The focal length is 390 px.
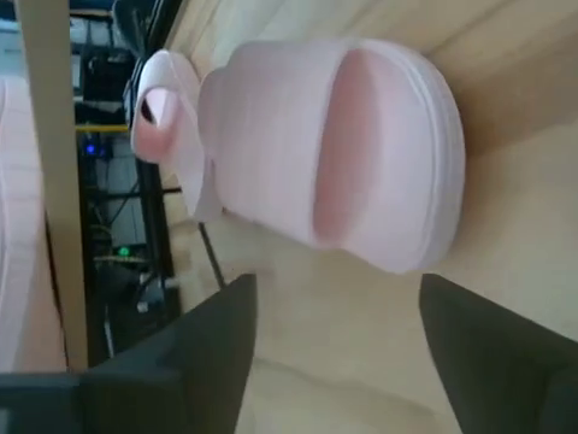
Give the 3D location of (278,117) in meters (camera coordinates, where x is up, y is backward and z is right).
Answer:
(0.047, -0.186, -0.005)

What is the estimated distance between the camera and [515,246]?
0.473 feet

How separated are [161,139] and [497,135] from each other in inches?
13.83

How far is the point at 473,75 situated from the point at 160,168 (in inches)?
20.13

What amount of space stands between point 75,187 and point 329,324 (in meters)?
0.174

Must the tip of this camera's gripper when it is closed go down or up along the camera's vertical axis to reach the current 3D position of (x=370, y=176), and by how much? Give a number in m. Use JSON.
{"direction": "up", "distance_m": 0.037}

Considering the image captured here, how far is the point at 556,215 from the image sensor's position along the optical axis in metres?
0.130

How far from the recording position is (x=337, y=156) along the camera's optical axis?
0.577 ft

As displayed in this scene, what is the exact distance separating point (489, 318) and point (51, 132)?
146 millimetres

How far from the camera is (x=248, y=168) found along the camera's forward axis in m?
0.206

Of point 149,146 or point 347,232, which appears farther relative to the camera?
point 149,146

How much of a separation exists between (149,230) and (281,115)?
1.507 feet

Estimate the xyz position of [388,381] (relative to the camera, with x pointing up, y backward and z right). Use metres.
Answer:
(-0.092, -0.215, 0.056)

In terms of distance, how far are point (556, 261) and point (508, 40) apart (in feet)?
0.268

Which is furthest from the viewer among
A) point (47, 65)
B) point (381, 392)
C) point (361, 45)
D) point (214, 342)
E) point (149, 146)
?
point (149, 146)

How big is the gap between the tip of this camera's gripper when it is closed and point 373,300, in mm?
119

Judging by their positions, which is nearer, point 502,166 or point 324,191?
point 502,166

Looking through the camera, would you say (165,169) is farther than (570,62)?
Yes

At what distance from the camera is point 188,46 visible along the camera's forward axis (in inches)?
16.86

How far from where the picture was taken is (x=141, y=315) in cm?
59.3

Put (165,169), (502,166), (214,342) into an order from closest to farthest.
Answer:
(214,342), (502,166), (165,169)

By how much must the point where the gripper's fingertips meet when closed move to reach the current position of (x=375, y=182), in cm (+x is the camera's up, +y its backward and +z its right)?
(3.4, -6.4, 2.4)

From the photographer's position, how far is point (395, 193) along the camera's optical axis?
0.542ft

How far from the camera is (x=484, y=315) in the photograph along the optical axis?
76 millimetres

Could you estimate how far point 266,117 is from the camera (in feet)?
0.631

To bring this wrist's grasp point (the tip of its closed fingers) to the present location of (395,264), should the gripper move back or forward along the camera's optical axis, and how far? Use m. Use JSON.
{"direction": "forward", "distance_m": 0.061}

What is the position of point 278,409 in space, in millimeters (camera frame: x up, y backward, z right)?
(-171, -344, -9)
